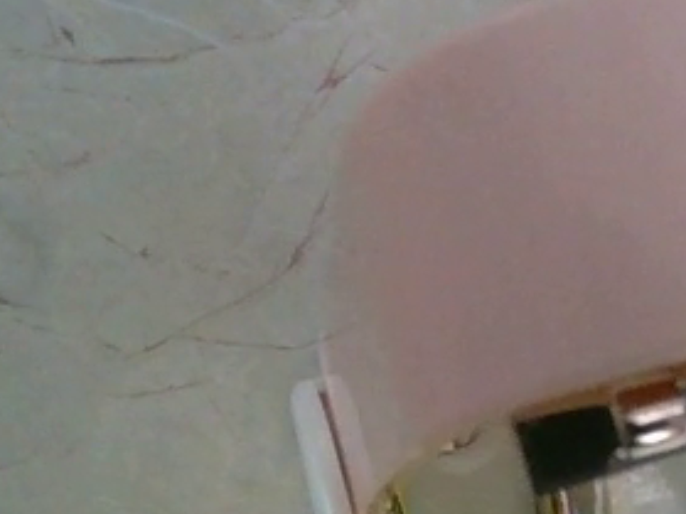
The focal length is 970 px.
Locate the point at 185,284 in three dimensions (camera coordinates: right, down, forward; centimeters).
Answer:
(-1.6, 0.3, 10.2)

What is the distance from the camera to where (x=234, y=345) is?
0.340 ft

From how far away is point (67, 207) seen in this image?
0.099 metres

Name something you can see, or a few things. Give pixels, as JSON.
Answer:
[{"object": "white-and-pink stapler", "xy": [586, 202]}]

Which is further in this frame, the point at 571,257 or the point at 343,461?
the point at 343,461

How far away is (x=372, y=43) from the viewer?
10.1cm

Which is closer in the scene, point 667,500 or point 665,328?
point 665,328

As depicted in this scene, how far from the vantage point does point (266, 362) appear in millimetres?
105

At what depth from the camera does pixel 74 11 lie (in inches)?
3.78

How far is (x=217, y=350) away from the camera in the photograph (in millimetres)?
103

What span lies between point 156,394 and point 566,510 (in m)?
0.044

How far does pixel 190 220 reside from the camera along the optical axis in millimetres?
101

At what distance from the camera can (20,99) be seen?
0.317 ft

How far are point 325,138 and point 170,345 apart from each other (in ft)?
0.087

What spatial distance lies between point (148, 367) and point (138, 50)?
0.103 ft

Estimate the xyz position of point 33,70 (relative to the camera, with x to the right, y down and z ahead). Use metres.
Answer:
(-0.028, -0.017, 0.096)
